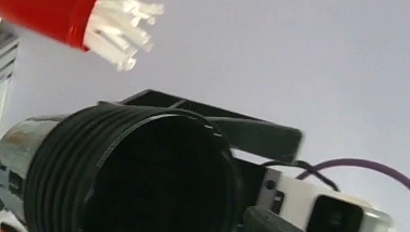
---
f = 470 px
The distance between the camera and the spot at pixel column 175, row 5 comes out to 74 cm.
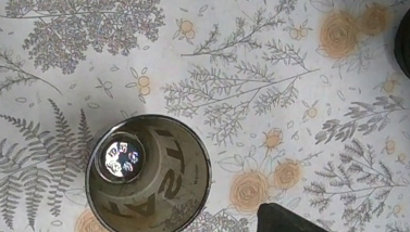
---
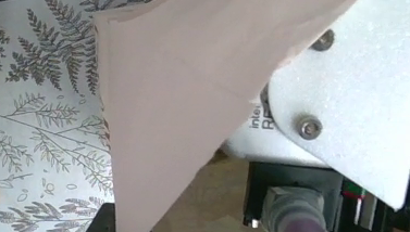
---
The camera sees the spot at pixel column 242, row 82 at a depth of 11 cm.
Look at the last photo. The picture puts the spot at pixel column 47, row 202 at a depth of 35 cm.
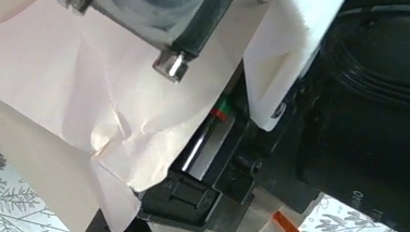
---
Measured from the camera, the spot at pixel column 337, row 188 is 14 cm away.
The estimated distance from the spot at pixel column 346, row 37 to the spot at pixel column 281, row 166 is 4 cm.
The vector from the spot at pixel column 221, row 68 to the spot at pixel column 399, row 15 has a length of 5 cm.
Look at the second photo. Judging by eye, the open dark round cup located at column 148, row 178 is 40 cm from the camera.
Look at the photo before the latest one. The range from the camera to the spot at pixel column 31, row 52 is 33 cm.
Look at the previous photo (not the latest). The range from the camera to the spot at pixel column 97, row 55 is 34 cm.
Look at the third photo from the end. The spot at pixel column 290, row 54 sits 46 cm from the camera.
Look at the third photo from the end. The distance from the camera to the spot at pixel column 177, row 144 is 36 cm.
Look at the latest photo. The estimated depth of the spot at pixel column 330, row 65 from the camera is 14 cm.
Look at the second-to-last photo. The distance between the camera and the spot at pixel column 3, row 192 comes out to 34 cm.
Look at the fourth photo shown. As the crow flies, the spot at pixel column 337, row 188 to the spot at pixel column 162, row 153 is 6 cm.
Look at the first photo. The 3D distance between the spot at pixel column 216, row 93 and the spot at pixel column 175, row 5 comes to 16 cm.
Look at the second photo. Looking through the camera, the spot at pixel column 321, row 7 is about 47 cm away.
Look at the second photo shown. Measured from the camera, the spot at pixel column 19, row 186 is 37 cm away.
